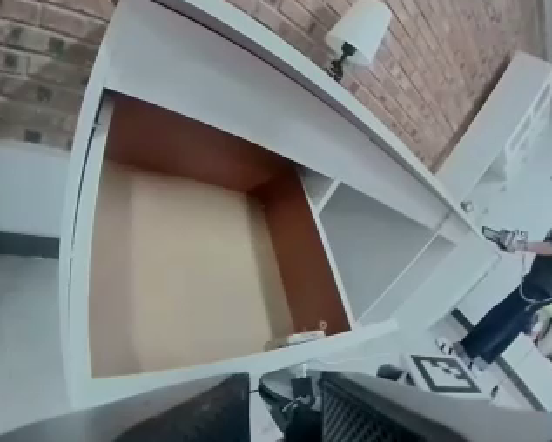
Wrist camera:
In this image, is the spot at (460,80) over 200 centimetres away from the camera? Answer: No
How far off is the spot at (437,117) from whoever took this picture? Answer: Approximately 129.9 centimetres
What depth does the camera see the spot at (474,174) at? Answer: Approximately 134.2 centimetres
I need to know: is the spot at (427,63) nearer the camera than the spot at (84,134) is? Answer: No
